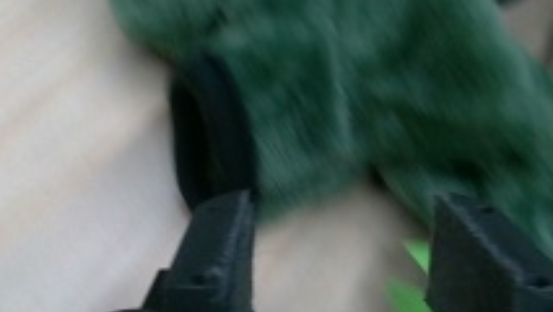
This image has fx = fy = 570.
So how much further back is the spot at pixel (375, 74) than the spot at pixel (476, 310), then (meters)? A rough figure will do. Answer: 0.08
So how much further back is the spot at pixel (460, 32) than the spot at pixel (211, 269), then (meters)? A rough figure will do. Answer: 0.07
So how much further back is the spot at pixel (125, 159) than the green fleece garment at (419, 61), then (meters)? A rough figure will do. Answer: 0.03
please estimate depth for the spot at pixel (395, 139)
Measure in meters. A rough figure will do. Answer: 0.16
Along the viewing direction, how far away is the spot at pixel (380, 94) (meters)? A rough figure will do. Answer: 0.16
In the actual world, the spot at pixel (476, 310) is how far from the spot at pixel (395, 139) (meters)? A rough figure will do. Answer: 0.08
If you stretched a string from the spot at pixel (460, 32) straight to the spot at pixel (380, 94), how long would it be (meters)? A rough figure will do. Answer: 0.03
